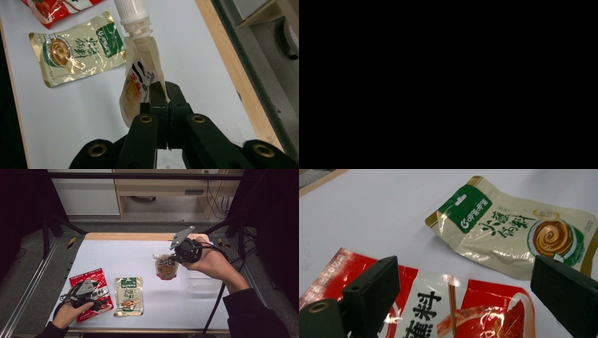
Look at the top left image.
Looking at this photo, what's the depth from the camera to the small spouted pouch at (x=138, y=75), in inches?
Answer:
4.9
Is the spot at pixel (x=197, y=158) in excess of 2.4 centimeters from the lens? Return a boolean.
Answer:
true
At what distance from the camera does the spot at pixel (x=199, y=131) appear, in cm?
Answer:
6.1
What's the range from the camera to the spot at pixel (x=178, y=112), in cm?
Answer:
7.6
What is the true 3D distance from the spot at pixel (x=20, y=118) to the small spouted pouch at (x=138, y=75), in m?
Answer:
0.280
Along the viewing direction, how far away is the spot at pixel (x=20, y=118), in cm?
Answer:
27.6
